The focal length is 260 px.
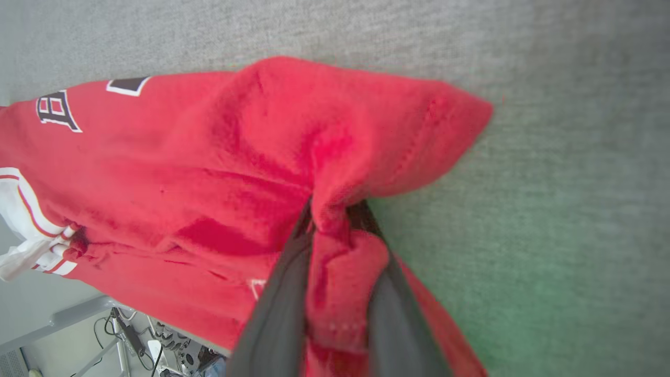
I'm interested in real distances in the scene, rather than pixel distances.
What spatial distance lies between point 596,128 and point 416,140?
0.043 meters

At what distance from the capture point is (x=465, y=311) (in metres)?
0.084

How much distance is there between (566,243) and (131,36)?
0.197m

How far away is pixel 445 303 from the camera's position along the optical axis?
8.7cm

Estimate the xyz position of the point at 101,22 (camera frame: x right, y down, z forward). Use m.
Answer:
(-0.129, -0.090, 0.136)

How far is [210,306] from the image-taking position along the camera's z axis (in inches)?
5.40

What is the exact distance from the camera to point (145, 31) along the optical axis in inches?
4.71

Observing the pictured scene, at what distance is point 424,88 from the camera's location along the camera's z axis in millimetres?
69

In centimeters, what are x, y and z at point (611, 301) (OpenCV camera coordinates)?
(7.8, 3.3, 6.7)

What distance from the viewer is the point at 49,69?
17.5 cm

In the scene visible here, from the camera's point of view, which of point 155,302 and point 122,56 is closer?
point 122,56

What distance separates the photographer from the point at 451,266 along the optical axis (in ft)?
0.271

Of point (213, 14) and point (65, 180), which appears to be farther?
point (65, 180)

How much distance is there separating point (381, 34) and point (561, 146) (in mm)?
57

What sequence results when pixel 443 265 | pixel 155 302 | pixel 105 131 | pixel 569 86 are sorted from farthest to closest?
pixel 155 302 → pixel 105 131 → pixel 443 265 → pixel 569 86

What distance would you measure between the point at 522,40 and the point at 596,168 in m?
0.037

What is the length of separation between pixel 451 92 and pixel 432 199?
32mm

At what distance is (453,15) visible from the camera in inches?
2.65

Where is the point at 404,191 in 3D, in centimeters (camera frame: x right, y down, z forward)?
(2.3, 0.2, 8.4)

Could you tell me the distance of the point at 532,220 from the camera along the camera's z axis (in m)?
0.070

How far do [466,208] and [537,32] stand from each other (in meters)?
0.049

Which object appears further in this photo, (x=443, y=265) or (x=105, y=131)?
(x=105, y=131)

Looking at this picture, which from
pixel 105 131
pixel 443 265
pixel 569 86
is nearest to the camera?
pixel 569 86
